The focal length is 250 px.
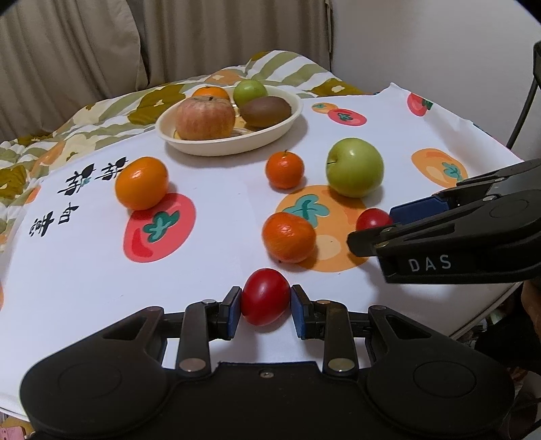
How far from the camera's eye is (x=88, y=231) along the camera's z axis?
0.744 ft

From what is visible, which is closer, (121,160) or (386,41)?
(121,160)

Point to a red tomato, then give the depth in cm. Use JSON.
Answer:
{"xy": [264, 296], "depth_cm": 13.8}

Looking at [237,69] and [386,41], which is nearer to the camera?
[386,41]

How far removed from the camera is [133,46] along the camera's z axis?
2.593 feet

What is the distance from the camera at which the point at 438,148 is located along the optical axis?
0.289m

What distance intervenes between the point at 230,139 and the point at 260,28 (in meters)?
1.289

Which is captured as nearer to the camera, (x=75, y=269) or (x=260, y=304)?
(x=260, y=304)

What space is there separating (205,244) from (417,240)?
0.162m

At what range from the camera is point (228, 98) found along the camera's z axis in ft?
1.064

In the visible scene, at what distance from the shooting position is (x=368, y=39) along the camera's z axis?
84.1 centimetres

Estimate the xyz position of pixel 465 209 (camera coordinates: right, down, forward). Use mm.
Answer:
(89, -12, 87)

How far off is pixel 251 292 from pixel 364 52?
1293 millimetres

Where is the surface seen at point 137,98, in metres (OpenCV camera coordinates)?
(-0.579, -0.614, 0.904)

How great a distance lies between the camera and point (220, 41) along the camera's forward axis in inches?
40.70

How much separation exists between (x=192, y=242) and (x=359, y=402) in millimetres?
185

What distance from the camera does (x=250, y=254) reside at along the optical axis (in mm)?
198

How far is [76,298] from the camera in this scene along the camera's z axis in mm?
176
